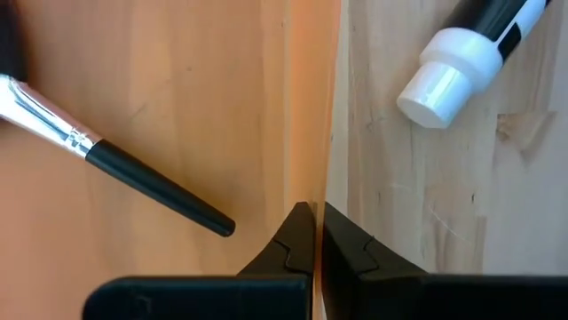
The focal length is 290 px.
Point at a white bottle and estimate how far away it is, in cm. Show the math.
Location: (464, 56)
Edge pixels: (441, 29), (497, 72)
Span in the image = √((497 - 441)² + (72 - 29)²) = 71 px
True span ≈ 3.1 cm
Distance from the camera = focal length · true span / span in the image = 290 · 3.1 / 71 = 12.7 cm
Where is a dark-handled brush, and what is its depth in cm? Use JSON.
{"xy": [28, 110], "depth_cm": 11.5}
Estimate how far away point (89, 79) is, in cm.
12.8
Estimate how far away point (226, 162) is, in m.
0.144
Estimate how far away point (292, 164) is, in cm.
14.8
